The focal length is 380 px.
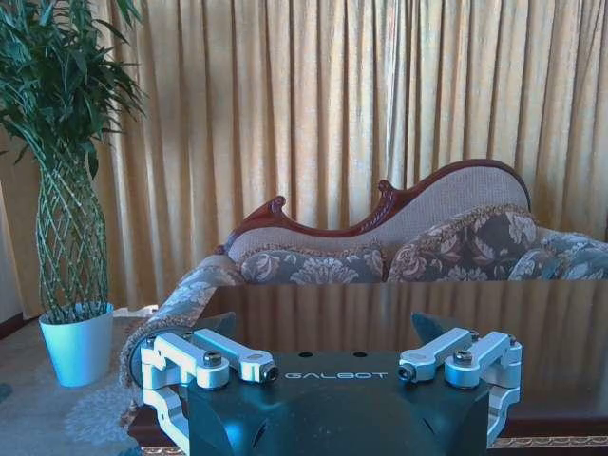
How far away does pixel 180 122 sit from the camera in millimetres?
2392

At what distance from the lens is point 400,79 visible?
2390 millimetres

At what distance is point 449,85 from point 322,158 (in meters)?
0.96

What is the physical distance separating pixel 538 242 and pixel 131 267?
2390 mm

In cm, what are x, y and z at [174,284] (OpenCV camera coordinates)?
(-89.6, 35.4, 256.0)

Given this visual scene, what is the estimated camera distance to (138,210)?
8.144ft

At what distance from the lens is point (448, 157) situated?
2524 millimetres

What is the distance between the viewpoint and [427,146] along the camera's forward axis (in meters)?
2.52

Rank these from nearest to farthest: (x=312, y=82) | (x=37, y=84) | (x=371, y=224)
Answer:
(x=37, y=84), (x=371, y=224), (x=312, y=82)

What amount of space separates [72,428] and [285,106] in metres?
2.02

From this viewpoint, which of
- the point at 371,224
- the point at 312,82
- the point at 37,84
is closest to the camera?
the point at 37,84

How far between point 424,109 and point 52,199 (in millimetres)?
2198

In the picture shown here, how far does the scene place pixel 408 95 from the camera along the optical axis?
2.42m

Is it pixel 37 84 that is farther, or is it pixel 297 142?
pixel 297 142

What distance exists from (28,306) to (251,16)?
242.4 centimetres

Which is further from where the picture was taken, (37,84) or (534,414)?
(37,84)

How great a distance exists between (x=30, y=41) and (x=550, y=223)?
3097mm

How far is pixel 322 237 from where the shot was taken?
1.98 metres

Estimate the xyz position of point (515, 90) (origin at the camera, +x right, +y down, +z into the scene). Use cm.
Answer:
(139.0, -94.0, 245.5)

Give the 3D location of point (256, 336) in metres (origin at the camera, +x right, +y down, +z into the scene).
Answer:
(-0.078, 0.166, 0.597)

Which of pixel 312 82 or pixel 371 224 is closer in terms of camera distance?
pixel 371 224

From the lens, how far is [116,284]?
100.19 inches

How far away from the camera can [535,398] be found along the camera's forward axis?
0.44 m
